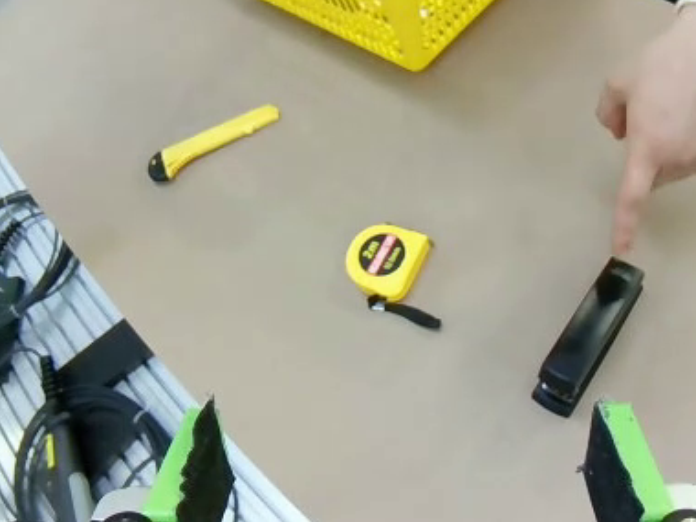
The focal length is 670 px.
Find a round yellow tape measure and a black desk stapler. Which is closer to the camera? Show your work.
Round yellow tape measure: pixel (385, 255), depth ≈ 53.0 cm
Black desk stapler: pixel (579, 350), depth ≈ 43.7 cm
Depths: 43.7 < 53.0
Closer to the camera: black desk stapler
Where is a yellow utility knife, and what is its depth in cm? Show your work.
Location: (173, 158)
Opposite edges: (149, 175), (271, 105)
Apparent size = √((271 - 149)² + (175 - 105)²) = 141 px
True size ≈ 14.3 cm
Distance = focal length · true size / apparent size = 670 · 14.3 / 141 = 68.0 cm
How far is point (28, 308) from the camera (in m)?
0.75
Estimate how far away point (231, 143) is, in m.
0.65
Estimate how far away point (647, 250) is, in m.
0.51
